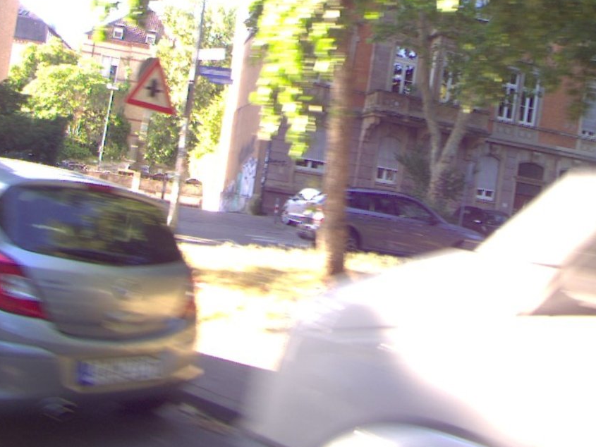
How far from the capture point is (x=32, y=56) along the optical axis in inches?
3066

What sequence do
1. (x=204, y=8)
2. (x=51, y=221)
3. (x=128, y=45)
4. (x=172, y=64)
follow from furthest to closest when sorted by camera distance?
1. (x=128, y=45)
2. (x=172, y=64)
3. (x=204, y=8)
4. (x=51, y=221)

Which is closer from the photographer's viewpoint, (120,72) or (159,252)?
(159,252)

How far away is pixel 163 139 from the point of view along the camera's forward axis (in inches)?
2752

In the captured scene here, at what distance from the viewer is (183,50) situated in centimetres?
6738

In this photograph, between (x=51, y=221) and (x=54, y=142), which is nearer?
(x=51, y=221)

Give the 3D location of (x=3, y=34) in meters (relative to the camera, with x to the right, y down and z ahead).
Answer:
(-15.22, -9.46, 36.32)

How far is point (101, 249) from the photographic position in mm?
3937

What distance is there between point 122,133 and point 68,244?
75.9 meters

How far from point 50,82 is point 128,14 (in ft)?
224

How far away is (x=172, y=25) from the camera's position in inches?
2760

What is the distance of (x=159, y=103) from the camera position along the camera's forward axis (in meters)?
9.67

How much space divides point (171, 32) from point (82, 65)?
436 inches

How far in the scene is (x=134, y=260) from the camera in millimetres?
4028

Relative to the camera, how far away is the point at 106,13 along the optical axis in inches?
295

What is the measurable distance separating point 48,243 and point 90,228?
0.84 ft

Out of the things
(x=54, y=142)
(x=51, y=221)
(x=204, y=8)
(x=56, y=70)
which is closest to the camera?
(x=51, y=221)

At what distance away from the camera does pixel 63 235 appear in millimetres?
3788

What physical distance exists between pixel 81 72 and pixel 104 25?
69416 millimetres

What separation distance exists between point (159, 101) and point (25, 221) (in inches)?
245

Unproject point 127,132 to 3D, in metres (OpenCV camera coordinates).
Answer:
(-18.77, -9.80, 77.27)

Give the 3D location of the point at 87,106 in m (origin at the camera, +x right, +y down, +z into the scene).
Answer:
(-20.97, -11.27, 69.95)

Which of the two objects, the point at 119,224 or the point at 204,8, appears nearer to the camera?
the point at 119,224
